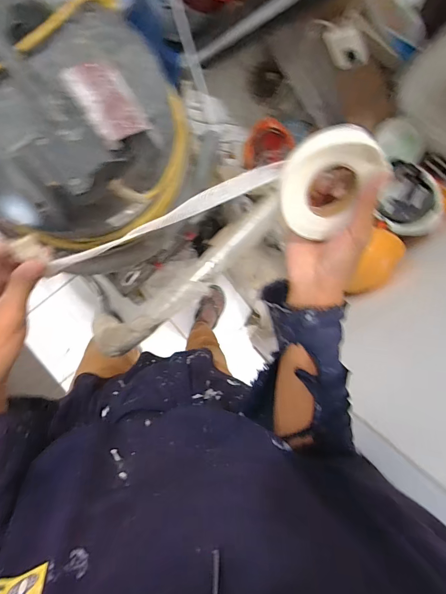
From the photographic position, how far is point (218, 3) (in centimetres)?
104.6

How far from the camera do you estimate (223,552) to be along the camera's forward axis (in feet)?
0.661

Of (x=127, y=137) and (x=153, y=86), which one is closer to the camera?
(x=127, y=137)

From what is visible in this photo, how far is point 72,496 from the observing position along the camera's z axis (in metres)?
0.258

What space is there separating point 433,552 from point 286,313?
22.6 cm

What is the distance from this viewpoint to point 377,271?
102.6cm

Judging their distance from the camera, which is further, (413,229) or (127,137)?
(413,229)

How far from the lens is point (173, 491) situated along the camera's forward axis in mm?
269

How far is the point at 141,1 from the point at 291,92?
609mm

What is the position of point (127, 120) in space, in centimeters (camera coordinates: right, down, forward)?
(-12.8, -23.5, 45.2)

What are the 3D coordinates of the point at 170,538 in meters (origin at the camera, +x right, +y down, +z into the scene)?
(-0.033, 0.154, 0.216)

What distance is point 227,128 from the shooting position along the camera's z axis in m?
1.609

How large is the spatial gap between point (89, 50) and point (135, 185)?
201 millimetres

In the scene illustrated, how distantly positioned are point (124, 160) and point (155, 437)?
37.6 cm

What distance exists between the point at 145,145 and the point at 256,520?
50.1 cm

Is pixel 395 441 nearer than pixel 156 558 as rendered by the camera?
No

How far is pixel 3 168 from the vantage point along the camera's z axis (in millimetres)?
513

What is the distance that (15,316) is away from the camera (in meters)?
0.316

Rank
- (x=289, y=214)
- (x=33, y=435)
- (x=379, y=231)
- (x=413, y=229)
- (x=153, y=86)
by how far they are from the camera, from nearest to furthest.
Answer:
1. (x=289, y=214)
2. (x=33, y=435)
3. (x=153, y=86)
4. (x=379, y=231)
5. (x=413, y=229)

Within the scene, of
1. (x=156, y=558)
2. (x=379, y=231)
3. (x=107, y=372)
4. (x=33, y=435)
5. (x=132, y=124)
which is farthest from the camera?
(x=379, y=231)

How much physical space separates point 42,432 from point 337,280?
1.198ft

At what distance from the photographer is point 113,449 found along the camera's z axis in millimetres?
345

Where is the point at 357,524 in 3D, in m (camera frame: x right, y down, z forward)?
(0.097, 0.163, 0.244)
